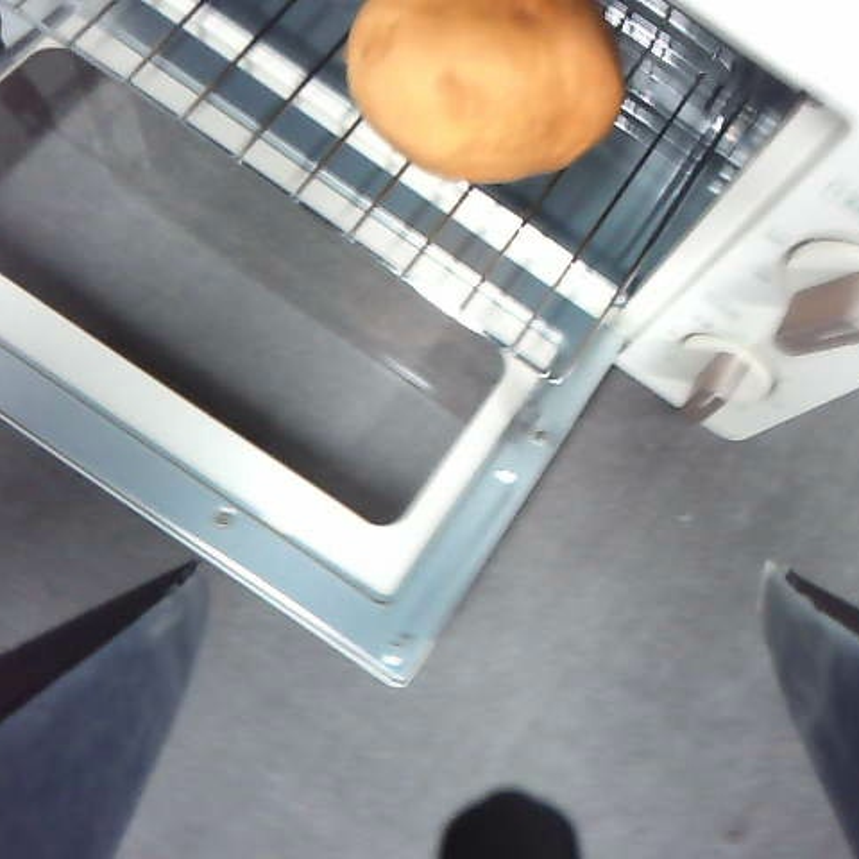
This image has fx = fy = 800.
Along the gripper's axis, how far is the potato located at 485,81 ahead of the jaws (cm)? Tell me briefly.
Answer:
Roughly 13.0 cm.
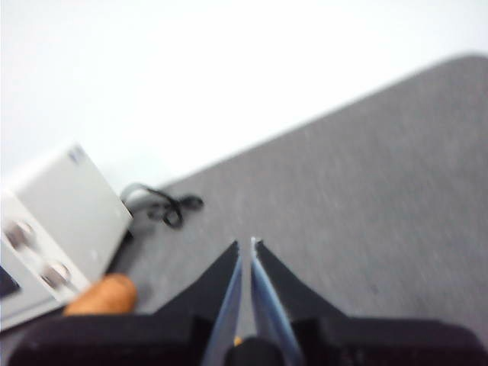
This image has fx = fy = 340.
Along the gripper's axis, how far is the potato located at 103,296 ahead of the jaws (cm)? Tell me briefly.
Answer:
Roughly 24.1 cm.
